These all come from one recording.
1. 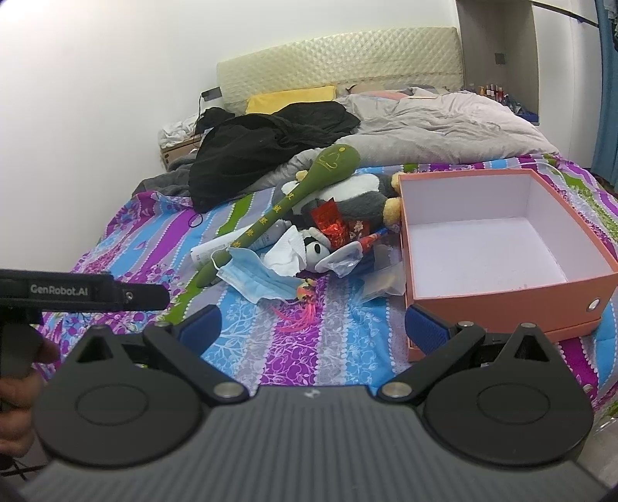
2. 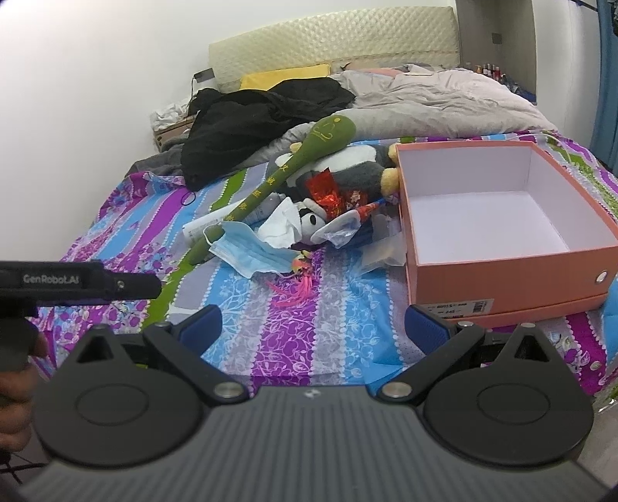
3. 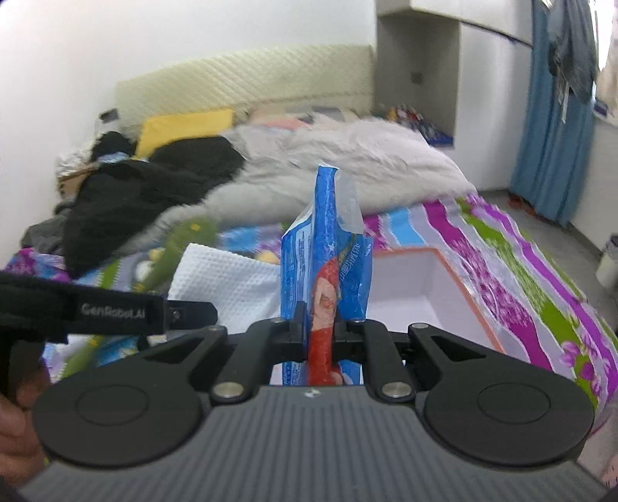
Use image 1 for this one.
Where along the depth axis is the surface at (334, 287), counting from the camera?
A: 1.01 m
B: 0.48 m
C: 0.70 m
B
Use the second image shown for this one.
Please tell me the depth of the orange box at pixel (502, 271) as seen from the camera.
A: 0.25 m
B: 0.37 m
A
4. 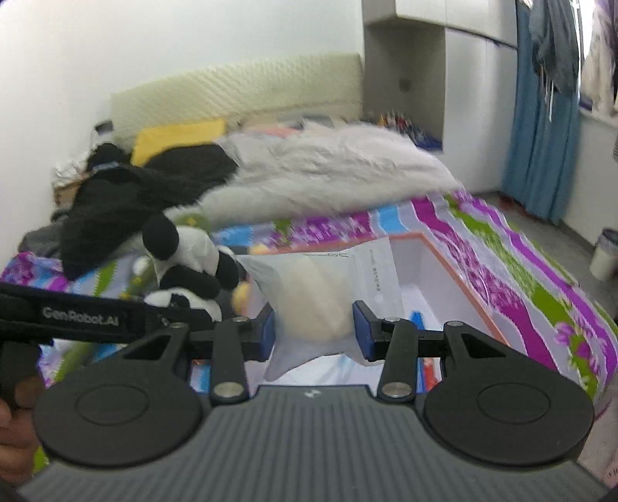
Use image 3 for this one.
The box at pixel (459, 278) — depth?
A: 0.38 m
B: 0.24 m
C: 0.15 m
A
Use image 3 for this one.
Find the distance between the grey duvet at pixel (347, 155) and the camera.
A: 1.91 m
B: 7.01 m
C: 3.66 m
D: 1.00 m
D
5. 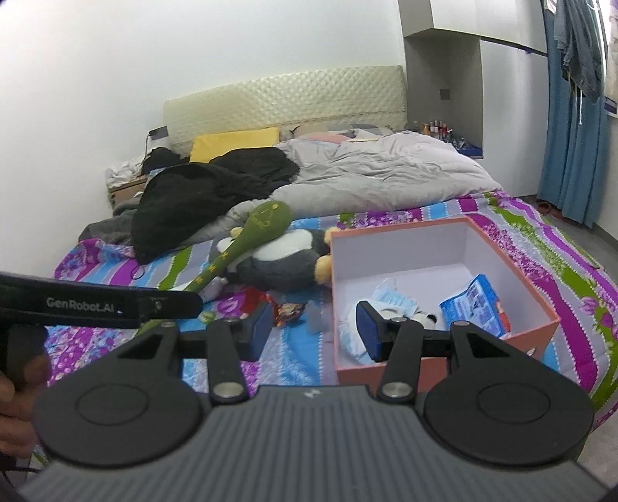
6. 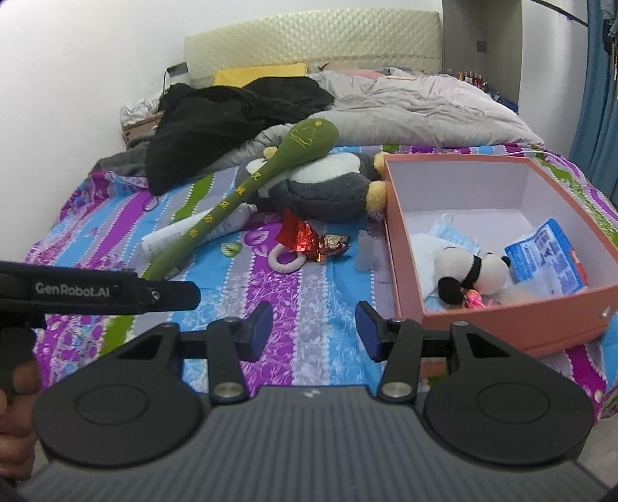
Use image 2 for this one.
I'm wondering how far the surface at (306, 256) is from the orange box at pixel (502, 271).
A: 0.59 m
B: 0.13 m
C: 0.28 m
C
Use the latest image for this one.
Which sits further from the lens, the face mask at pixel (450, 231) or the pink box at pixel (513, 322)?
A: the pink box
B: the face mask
B
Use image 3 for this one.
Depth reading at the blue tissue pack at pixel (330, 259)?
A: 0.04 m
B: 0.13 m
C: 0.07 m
B
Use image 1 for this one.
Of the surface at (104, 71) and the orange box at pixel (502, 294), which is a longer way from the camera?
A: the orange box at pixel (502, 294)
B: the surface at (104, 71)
B
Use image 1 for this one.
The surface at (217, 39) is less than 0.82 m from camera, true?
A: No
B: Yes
A
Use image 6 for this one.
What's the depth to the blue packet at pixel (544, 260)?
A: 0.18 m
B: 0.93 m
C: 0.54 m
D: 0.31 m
D
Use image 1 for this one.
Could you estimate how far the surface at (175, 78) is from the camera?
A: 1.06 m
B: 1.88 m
B
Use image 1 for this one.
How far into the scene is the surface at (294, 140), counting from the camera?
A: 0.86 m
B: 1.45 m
A
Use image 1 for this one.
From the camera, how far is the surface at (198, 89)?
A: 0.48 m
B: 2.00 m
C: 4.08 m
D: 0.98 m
B
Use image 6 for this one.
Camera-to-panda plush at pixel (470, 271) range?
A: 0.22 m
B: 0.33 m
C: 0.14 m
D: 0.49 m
B
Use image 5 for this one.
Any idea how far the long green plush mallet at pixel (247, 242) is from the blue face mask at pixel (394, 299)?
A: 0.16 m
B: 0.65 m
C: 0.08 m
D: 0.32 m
D
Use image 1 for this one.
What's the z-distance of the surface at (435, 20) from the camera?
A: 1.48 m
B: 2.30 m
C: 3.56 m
A
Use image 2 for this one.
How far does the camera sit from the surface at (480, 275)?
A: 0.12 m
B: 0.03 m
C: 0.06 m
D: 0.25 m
D
